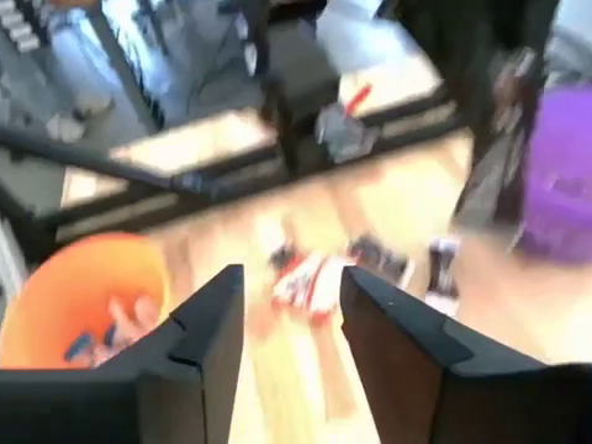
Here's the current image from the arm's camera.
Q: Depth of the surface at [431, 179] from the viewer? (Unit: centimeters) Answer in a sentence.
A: Along the camera's viewing axis, the surface at [431, 179] is 50.0 cm out.
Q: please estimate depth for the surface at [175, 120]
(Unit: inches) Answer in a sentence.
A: The surface at [175, 120] has a depth from the camera of 71.1 in.
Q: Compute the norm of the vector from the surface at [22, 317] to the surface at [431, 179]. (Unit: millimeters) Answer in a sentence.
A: From the surface at [22, 317] to the surface at [431, 179] it is 455 mm.
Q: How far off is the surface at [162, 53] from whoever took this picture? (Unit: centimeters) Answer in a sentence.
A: The surface at [162, 53] appears at a camera distance of 224.0 cm.
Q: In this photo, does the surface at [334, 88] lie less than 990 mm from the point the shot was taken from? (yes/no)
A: yes
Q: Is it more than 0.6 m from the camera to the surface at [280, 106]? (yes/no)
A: no
